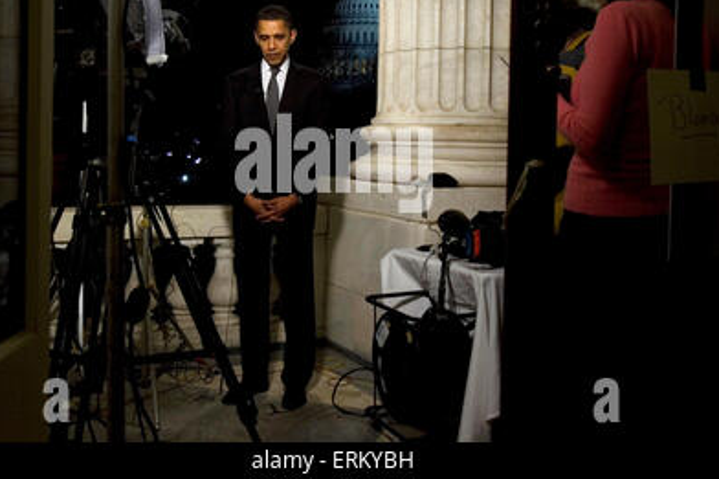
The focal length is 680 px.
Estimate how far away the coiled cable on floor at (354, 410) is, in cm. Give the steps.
Edge pixels: (361, 364), (361, 418)
True size parallel to the image plane ≈ 27.9 cm
Apparent size = 418 - 364 = 54 px
Depth = focal length · true size / apparent size = 680 · 27.9 / 54 = 351.3 cm
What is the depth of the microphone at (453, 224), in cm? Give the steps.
Edge pixels: (436, 223), (470, 223)
True size parallel to the image plane ≈ 14.0 cm
Apparent size = 470 - 436 = 34 px
Depth = focal length · true size / apparent size = 680 · 14.0 / 34 = 280.0 cm
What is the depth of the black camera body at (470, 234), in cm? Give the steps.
Edge pixels: (439, 229), (504, 229)
True size parallel to the image plane ≈ 26.4 cm
Apparent size = 504 - 439 = 65 px
Depth = focal length · true size / apparent size = 680 · 26.4 / 65 = 276.2 cm
